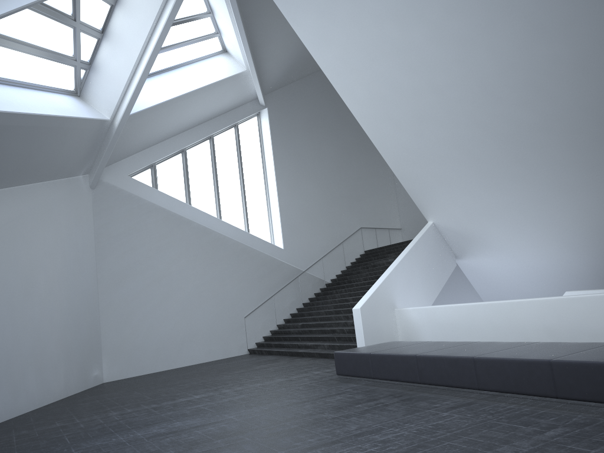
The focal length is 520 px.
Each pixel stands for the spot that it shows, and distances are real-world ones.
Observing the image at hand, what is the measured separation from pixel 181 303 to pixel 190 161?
5.26 meters

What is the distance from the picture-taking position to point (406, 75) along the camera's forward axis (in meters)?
12.0

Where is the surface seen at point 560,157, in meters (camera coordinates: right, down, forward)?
(5.57, -1.50, 11.30)

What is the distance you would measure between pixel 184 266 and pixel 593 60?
12823 mm

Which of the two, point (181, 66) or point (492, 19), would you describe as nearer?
point (492, 19)

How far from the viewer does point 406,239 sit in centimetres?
2663

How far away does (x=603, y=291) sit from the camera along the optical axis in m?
10.8

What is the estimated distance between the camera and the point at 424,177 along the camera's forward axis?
15.5 meters

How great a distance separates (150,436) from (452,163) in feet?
33.4

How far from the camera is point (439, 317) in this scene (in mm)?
12813

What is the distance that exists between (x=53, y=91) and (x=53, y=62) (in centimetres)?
88

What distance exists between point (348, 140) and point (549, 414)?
20.2 meters

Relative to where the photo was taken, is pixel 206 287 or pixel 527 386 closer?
pixel 527 386

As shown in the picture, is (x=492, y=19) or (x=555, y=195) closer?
(x=492, y=19)

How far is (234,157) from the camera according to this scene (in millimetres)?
20465

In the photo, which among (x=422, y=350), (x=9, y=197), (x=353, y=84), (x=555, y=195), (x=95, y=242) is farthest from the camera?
(x=95, y=242)

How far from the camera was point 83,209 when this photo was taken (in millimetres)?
14699

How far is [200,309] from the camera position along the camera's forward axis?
1736cm

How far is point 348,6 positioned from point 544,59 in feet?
13.6

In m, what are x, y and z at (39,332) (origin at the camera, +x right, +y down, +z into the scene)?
(-5.84, 2.37, 11.63)

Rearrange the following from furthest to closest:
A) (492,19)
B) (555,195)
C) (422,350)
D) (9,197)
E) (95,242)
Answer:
1. (95,242)
2. (555,195)
3. (9,197)
4. (492,19)
5. (422,350)

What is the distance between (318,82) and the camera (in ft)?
79.4

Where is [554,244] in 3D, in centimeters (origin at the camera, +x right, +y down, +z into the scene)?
(696, 50, 1441)
